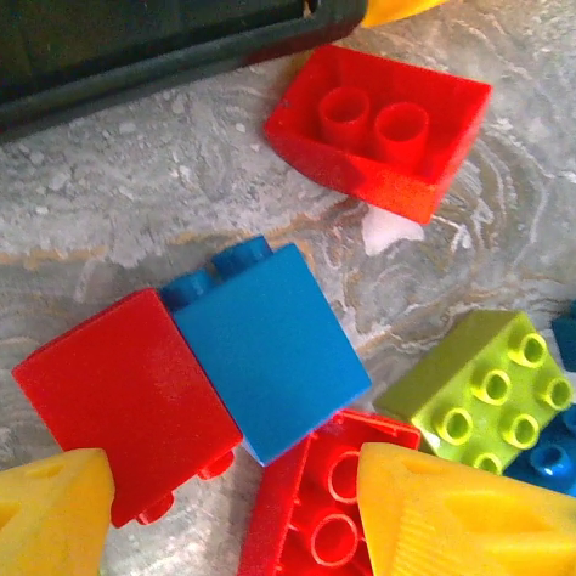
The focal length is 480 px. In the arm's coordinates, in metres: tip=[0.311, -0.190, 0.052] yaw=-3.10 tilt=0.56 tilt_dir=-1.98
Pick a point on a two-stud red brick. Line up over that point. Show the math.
Two-stud red brick: pixel (376, 128)
Where the gripper would land: (219, 460)
Error right in the picture ≈ 0.042 m
Error up in the picture ≈ 0.078 m
Picture right, in the arm's axes = (cos(yaw), sin(yaw)) = (cos(-3.10), sin(-3.10)) = (-0.999, -0.042)
Picture up, in the arm's axes = (-sin(yaw), cos(yaw)) = (0.042, -0.999)
Move = error right * picture right + error up * picture up = 0.042 * (-0.999, -0.042) + 0.078 * (0.042, -0.999) = (-0.039, -0.080) m
New position = tip + move = (0.311, -0.190) + (-0.039, -0.080) = (0.272, -0.270) m
Distance to move = sqrt((-0.039)^2 + (-0.080)^2) = 0.089 m
Lined up before moving (within 0.02 m)? 0.089 >= 0.02, so no
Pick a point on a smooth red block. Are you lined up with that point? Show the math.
Smooth red block: pixel (126, 395)
Where the gripper would land: (219, 460)
Error right in the picture ≈ -0.019 m
Error up in the picture ≈ 0.014 m
Picture right, in the arm's axes = (cos(yaw), sin(yaw)) = (cos(-3.10), sin(-3.10)) = (-0.999, -0.042)
Picture up, in the arm's axes = (-sin(yaw), cos(yaw)) = (0.042, -0.999)
Move = error right * picture right + error up * picture up = -0.019 * (-0.999, -0.042) + 0.014 * (0.042, -0.999) = (0.020, -0.013) m
New position = tip + move = (0.311, -0.190) + (0.020, -0.013) = (0.331, -0.203) m
Distance to move = sqrt(0.020^2 + (-0.013)^2) = 0.024 m
Lined up (within 0.02 m)? 0.024 >= 0.02, so no
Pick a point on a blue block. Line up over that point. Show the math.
Blue block: pixel (271, 345)
Where the gripper would land: (219, 460)
Error right in the picture ≈ 0.012 m
Error up in the picture ≈ 0.024 m
Picture right, in the arm's axes = (cos(yaw), sin(yaw)) = (cos(-3.10), sin(-3.10)) = (-0.999, -0.042)
Picture up, in the arm's axes = (-sin(yaw), cos(yaw)) = (0.042, -0.999)
Move = error right * picture right + error up * picture up = 0.012 * (-0.999, -0.042) + 0.024 * (0.042, -0.999) = (-0.011, -0.024) m
New position = tip + move = (0.311, -0.190) + (-0.011, -0.024) = (0.300, -0.214) m
Distance to move = sqrt((-0.011)^2 + (-0.024)^2) = 0.026 m
Lined up before moving (within 0.02 m)? 0.026 >= 0.02, so no
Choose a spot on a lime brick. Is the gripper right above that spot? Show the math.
Lime brick: pixel (479, 390)
Where the gripper would land: (219, 460)
Error right in the picture ≈ 0.075 m
Error up in the picture ≈ 0.010 m
Picture right, in the arm's axes = (cos(yaw), sin(yaw)) = (cos(-3.10), sin(-3.10)) = (-0.999, -0.042)
Picture up, in the arm's axes = (-sin(yaw), cos(yaw)) = (0.042, -0.999)
Move = error right * picture right + error up * picture up = 0.075 * (-0.999, -0.042) + 0.010 * (0.042, -0.999) = (-0.075, -0.013) m
New position = tip + move = (0.311, -0.190) + (-0.075, -0.013) = (0.236, -0.203) m
Distance to move = sqrt((-0.075)^2 + (-0.013)^2) = 0.076 m
Lined up (within 0.02 m)? 0.076 >= 0.02, so no
